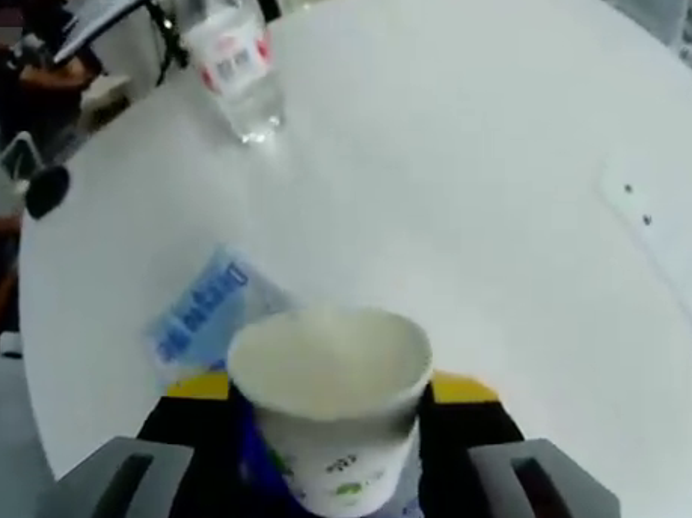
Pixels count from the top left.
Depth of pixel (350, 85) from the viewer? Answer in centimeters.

It's about 28.0 centimeters away.

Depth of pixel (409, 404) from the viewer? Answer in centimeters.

It's about 8.4 centimeters away.

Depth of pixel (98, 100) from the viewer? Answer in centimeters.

It's about 95.4 centimeters away.

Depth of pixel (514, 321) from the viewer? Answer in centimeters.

It's about 18.1 centimeters away.

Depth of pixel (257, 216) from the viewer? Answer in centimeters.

It's about 23.5 centimeters away.

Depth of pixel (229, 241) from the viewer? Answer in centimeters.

It's about 23.0 centimeters away.

